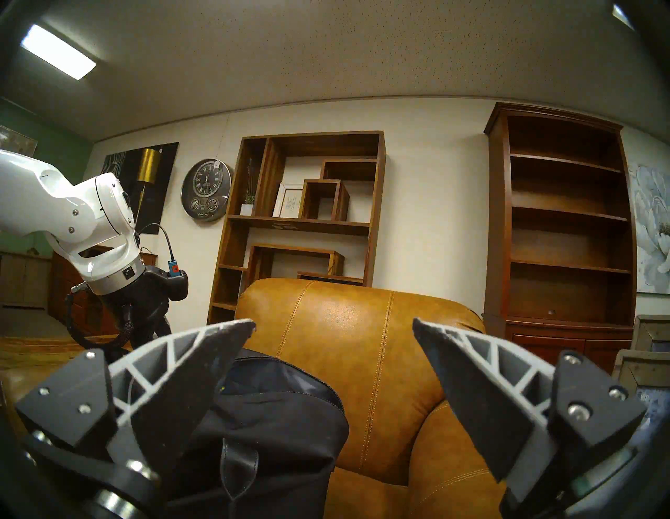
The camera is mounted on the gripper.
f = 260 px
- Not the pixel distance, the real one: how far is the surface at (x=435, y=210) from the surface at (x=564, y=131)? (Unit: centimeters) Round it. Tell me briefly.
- It's about 102 centimetres.
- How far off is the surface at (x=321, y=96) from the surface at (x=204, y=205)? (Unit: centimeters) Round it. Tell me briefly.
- approx 142 centimetres
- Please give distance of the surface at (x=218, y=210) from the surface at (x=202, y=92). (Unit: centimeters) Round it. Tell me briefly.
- 115 centimetres or so.
